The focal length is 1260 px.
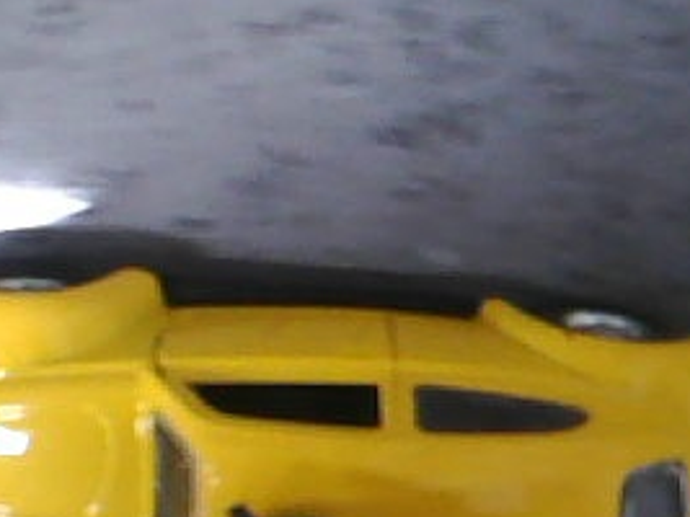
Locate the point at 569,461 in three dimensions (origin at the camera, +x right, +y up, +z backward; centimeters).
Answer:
(2.3, -2.1, -13.0)

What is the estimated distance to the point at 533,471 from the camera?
0.421 feet

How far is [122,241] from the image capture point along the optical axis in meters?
0.151

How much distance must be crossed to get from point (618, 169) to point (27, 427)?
0.244ft

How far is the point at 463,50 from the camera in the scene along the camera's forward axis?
0.484ft

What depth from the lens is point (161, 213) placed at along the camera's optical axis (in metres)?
0.150

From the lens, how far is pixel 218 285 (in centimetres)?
15.3

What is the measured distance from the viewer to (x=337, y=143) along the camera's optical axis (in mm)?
150

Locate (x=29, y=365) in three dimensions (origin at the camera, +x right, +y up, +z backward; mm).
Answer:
(-33, -11, -132)

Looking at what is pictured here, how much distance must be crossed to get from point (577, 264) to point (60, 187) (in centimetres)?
6.3

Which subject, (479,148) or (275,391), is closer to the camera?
(275,391)

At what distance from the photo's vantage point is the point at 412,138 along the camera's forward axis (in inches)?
5.90

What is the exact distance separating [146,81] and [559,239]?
0.053 metres

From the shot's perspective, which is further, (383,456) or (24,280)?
(24,280)

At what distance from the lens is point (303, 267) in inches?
6.02

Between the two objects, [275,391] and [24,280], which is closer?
[275,391]

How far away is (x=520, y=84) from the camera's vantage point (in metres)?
0.149

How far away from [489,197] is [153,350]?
0.046 m

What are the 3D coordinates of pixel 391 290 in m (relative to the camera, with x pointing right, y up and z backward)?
(0.006, -0.004, -0.154)
